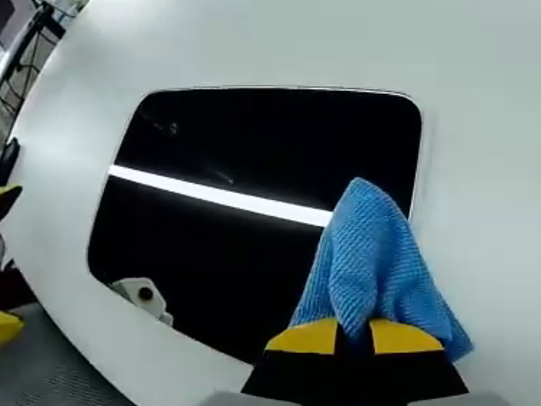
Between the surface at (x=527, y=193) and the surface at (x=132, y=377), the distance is 27.4 cm.
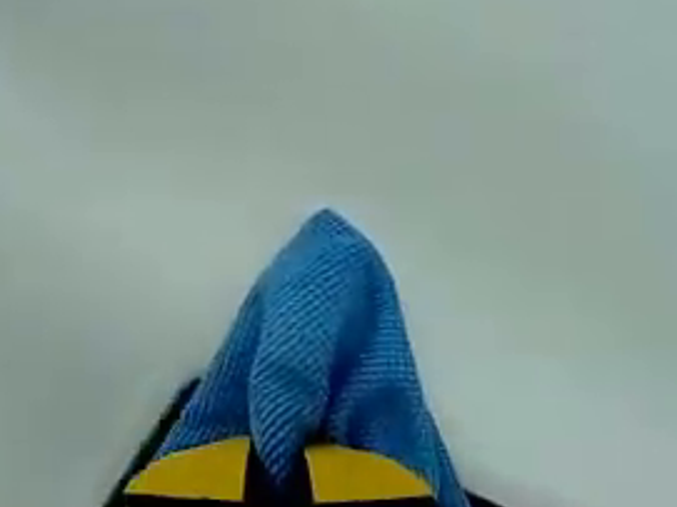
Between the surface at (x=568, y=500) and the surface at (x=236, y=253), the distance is 12.8 cm.
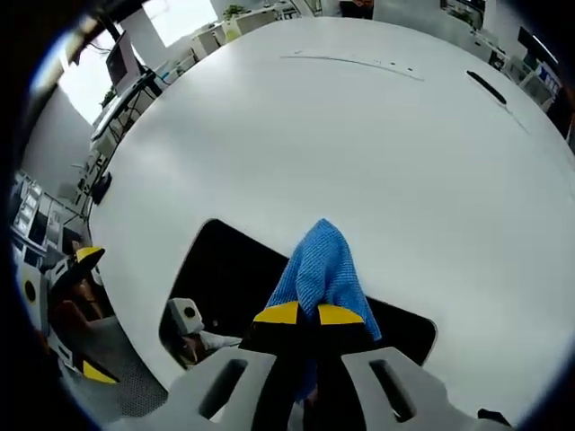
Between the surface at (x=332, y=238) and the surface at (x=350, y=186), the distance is 7.0 cm.
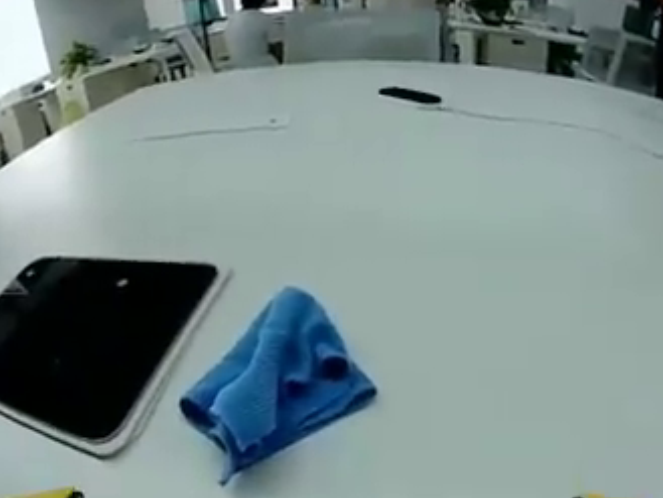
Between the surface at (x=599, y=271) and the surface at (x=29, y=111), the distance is 417.2 cm.
